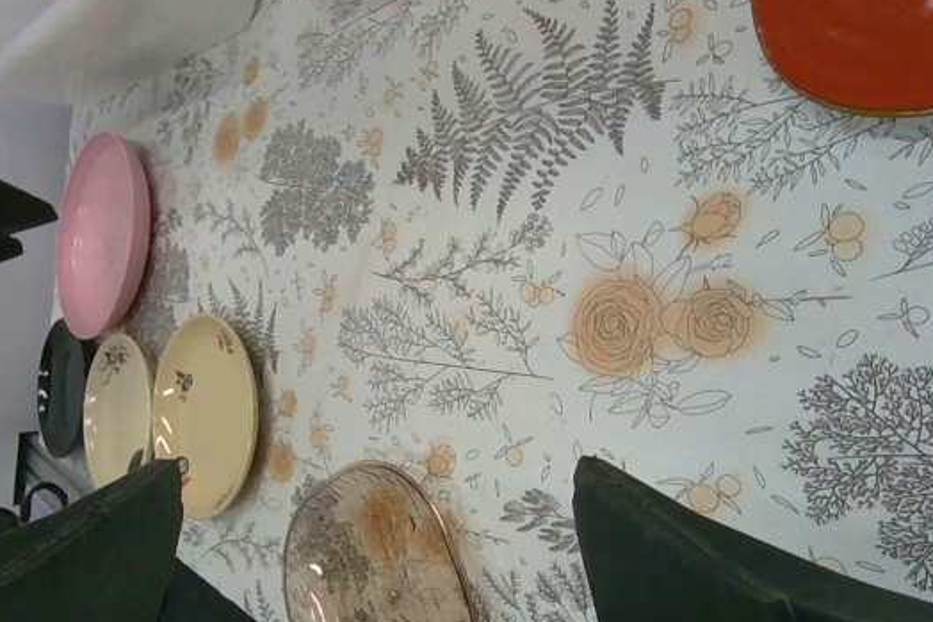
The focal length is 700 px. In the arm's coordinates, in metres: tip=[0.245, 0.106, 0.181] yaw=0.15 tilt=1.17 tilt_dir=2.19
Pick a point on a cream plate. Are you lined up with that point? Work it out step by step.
Cream plate: pixel (207, 384)
Where the gripper would land if lowered straight down: (708, 462)
Offset right in the image ≈ -0.374 m
Offset up in the image ≈ 0.055 m
Image right, in the arm's axes = (cos(yaw), sin(yaw)) = (cos(0.15), sin(0.15)) = (0.989, 0.149)
Image up, in the arm's axes = (-sin(yaw), cos(yaw)) = (-0.149, 0.989)
Move = offset right × image right + offset up × image up = -0.374 × (0.989, 0.149) + 0.055 × (-0.149, 0.989) = (-0.378, -0.001) m
New position = tip + move = (0.245, 0.106) + (-0.378, -0.001) = (-0.133, 0.105) m
Distance to move = √((-0.378)² + (-0.001)²) = 0.378 m
Lined up (within 0.02 m)? 0.378 ≥ 0.02, so no
